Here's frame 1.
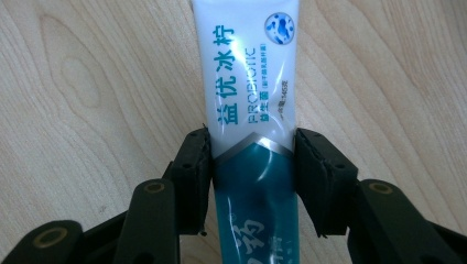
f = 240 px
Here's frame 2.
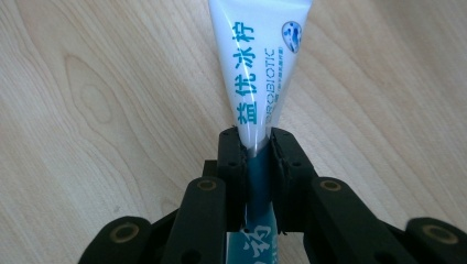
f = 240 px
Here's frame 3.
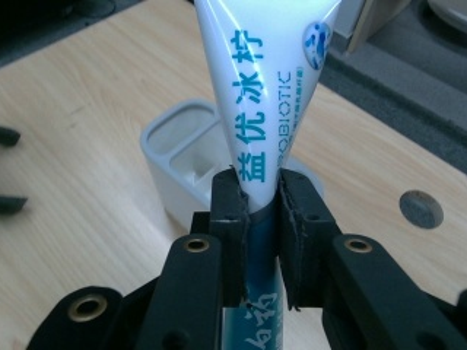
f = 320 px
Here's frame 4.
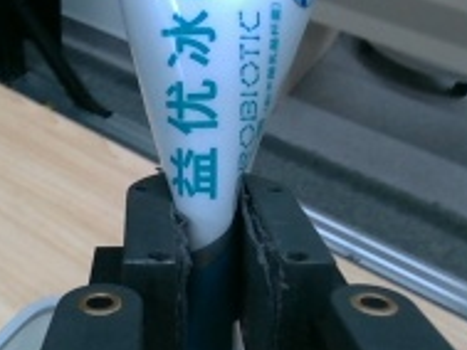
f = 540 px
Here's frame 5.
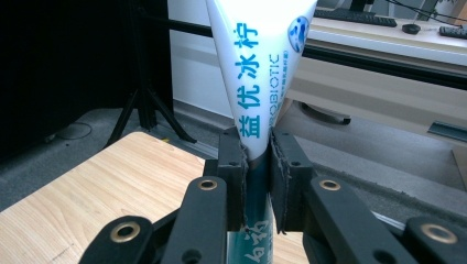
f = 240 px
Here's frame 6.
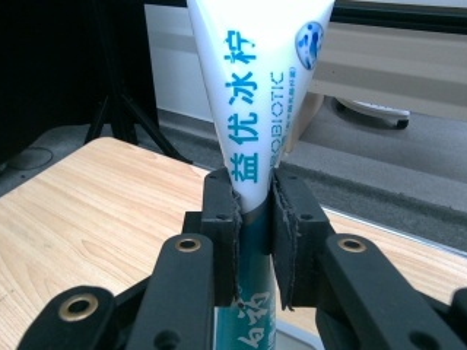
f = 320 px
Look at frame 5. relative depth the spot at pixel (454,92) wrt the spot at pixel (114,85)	-49.5 centimeters
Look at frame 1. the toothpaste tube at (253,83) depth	7.9 centimeters
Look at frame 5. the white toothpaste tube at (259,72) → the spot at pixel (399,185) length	153.9 centimeters
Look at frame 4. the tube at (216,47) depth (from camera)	8.2 centimeters
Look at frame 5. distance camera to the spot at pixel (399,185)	129.4 centimeters
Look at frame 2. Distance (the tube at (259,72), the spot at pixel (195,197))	4.7 centimeters
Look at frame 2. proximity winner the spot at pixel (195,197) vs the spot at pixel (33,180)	the spot at pixel (195,197)
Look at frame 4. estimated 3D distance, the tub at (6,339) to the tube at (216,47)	22.9 centimeters
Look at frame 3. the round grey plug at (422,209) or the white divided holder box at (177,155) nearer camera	the white divided holder box
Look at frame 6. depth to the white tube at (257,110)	8.2 centimeters
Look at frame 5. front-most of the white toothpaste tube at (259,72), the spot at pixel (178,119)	the white toothpaste tube at (259,72)
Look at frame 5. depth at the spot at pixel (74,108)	137.3 centimeters
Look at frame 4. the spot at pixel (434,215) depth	140.5 centimeters
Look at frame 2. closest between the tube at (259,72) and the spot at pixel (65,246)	the tube at (259,72)
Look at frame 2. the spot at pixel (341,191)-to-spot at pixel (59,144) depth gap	6.4 centimeters
